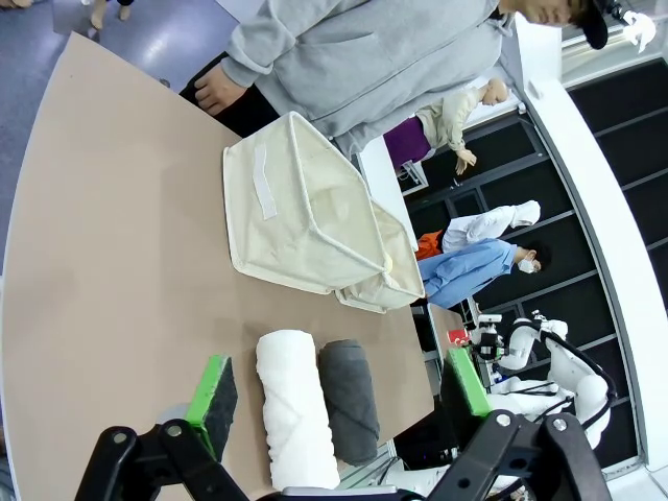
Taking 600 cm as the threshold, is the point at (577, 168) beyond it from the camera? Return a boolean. False
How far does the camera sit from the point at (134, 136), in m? 0.413 m.
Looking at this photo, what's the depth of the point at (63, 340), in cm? 26.1 cm.
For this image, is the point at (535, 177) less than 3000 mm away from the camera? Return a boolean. False
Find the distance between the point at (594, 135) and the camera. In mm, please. 3462 mm.
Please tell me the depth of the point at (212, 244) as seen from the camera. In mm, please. 491 mm.
